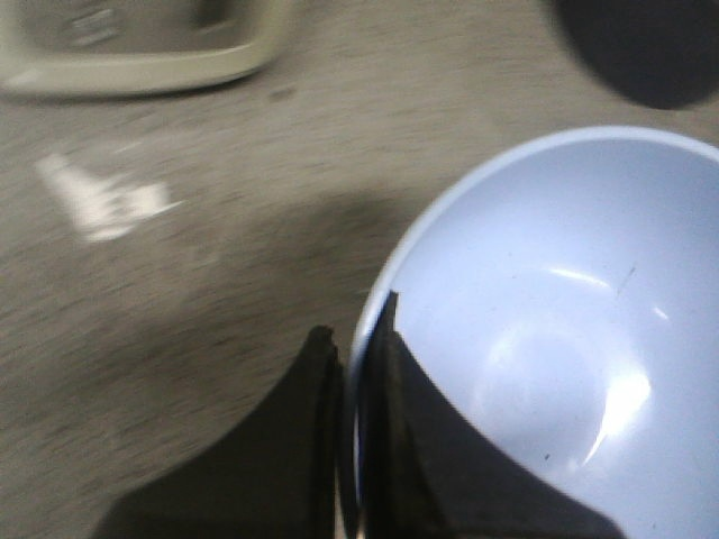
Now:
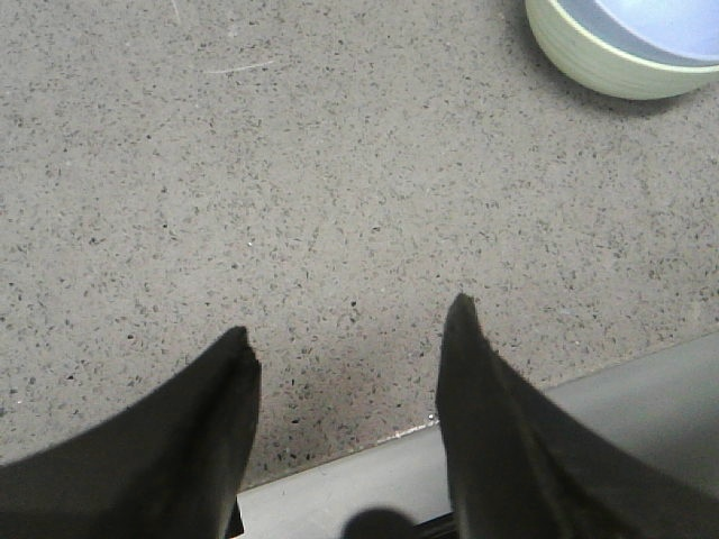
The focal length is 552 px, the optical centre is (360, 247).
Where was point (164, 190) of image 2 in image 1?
out of view
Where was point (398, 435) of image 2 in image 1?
out of view
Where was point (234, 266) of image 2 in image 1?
out of view
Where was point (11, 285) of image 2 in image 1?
out of view
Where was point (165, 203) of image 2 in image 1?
out of view
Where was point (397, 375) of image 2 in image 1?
out of view
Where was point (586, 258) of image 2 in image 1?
out of view
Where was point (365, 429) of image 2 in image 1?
out of view
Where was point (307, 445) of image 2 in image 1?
out of view
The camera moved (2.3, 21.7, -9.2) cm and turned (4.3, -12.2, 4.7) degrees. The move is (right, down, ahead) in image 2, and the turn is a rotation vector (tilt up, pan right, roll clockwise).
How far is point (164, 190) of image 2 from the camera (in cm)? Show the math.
Match in image 1: out of view, so can't triangulate
Estimated depth ~ 27.8 cm
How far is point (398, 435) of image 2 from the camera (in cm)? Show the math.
Match in image 1: out of view, so can't triangulate
Estimated depth ~ 24.4 cm
